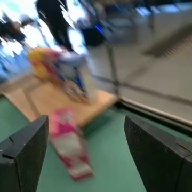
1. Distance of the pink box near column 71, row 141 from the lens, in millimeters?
about 263 millimeters
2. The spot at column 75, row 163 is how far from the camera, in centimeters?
about 29 centimeters
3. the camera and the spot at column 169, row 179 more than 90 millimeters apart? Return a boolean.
false
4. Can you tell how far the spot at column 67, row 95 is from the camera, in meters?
about 0.43 meters
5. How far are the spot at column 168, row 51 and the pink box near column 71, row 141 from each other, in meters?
about 2.44 meters
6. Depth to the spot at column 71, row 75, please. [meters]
about 0.40 meters
